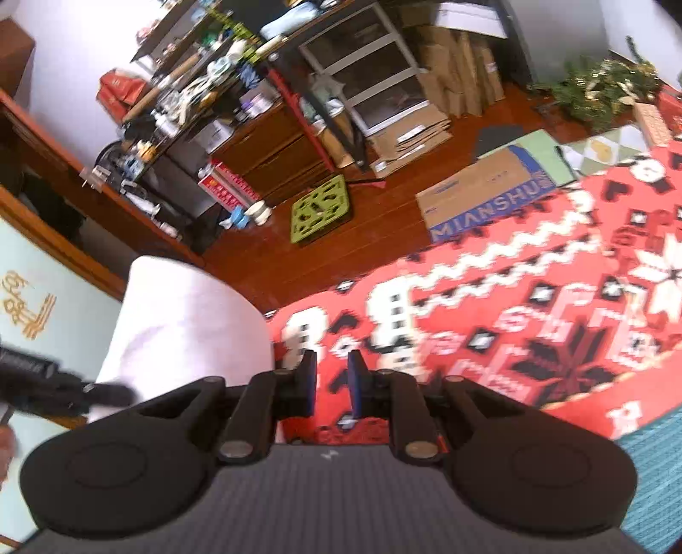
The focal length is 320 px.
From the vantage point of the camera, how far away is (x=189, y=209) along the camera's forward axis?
231.9cm

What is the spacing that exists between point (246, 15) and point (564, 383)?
1.53m

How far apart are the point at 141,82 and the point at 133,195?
2.298 feet

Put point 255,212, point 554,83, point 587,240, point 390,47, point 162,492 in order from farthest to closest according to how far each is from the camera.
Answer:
point 255,212 → point 390,47 → point 554,83 → point 587,240 → point 162,492

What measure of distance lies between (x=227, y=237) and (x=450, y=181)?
1448mm

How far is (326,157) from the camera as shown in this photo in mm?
1440

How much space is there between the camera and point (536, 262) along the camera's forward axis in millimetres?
272

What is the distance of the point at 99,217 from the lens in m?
2.25

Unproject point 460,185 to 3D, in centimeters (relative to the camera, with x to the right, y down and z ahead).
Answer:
(47.5, -35.3, 104.8)

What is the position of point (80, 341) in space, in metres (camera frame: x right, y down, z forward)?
(-1.216, 0.291, 1.173)

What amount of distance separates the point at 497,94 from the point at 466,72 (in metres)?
0.22

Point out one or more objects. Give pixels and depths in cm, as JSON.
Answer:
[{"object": "flattened cardboard box", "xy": [486, 193], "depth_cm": 95.1}]

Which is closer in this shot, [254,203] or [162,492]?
[162,492]

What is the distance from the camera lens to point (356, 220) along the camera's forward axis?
129.9 cm

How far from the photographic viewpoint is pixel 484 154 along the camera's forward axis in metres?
1.04

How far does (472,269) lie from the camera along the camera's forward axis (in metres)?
0.32

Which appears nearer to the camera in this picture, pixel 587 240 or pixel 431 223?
pixel 587 240

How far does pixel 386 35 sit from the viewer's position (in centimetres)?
118.1
